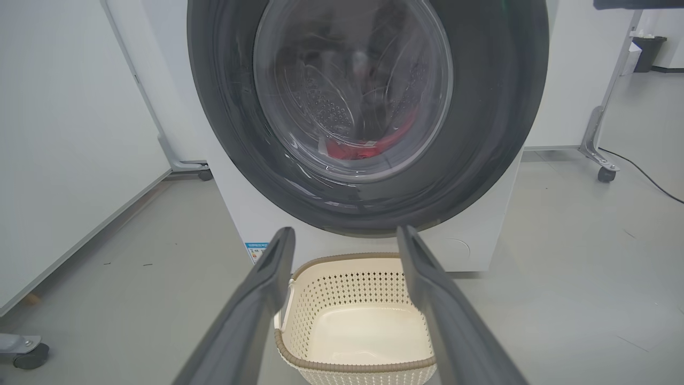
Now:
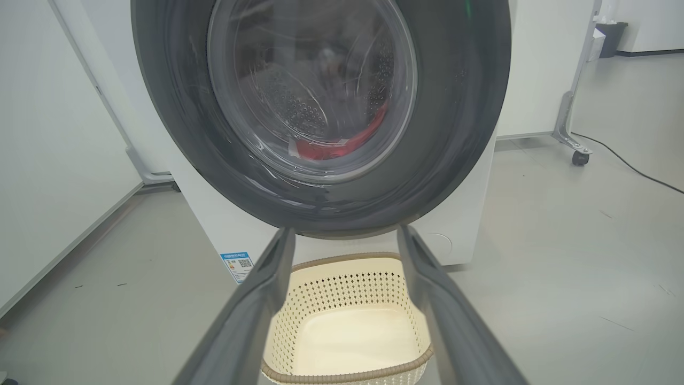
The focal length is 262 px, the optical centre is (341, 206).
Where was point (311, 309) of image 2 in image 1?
[327, 302]
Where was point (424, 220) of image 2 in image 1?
[443, 225]
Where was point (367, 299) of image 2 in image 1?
[382, 298]
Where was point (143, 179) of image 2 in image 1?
[172, 166]
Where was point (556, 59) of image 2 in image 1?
[588, 72]
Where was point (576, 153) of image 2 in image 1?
[602, 169]
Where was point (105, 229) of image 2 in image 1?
[134, 211]
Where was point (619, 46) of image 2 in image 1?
[655, 61]
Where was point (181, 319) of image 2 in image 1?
[203, 301]
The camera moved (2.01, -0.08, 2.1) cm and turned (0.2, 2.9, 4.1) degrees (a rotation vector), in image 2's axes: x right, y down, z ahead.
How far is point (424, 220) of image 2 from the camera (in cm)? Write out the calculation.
Match in image 1: (443, 225)
Lens distortion: small
With the camera's turn undone = (443, 225) rotated by (-0.2, -2.9, -4.1) degrees = (429, 219)
Shift in x = 429 − 424 = 5 px, too small to triangulate
Depth by eye ≈ 52.4 cm
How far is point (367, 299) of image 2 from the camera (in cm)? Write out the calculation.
Match in image 1: (382, 298)
Lens distortion: small
With the camera's turn undone = (382, 298) rotated by (-0.2, -2.9, -4.1) degrees = (375, 296)
Shift in x = 375 − 367 = 8 px, too small to triangulate
Depth by eye ≈ 56.5 cm
